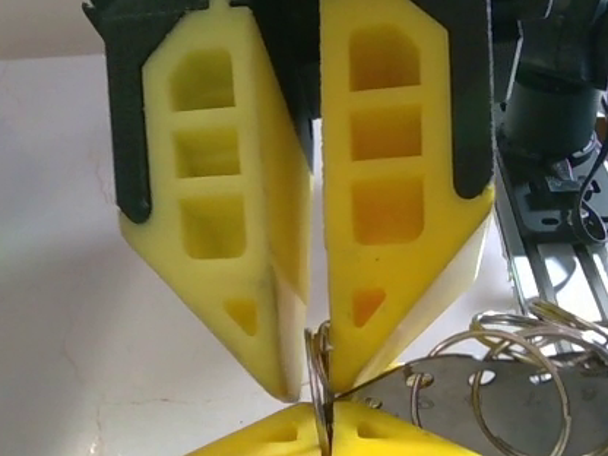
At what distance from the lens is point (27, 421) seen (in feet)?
1.00

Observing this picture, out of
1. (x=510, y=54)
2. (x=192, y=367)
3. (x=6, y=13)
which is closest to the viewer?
(x=510, y=54)

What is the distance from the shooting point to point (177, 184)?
92mm

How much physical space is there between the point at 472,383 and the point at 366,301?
3.1 centimetres

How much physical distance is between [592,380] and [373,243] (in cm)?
5.0

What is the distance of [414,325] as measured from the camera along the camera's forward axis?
91mm

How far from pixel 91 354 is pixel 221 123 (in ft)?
0.91

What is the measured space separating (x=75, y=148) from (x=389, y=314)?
0.48m

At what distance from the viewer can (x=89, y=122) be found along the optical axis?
1.763ft

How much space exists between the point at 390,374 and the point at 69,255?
34.6cm

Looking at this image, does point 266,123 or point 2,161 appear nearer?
point 266,123

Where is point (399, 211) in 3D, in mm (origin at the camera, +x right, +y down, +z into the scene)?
(15, -3, 90)

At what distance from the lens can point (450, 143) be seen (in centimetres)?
8.5

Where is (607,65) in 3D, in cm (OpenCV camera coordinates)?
(17.8, -9.6, 32.9)

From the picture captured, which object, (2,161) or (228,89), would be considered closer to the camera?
(228,89)

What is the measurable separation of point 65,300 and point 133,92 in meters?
0.31

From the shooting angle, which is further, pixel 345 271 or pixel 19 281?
pixel 19 281

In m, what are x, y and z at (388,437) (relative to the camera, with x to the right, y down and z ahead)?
(0.012, 0.029, 0.079)

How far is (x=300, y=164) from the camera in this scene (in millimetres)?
125

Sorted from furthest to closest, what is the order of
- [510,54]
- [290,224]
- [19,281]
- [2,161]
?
[2,161] → [19,281] → [510,54] → [290,224]

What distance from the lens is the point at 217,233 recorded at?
98 mm

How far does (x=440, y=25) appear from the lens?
0.09m

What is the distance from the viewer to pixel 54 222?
0.43 m
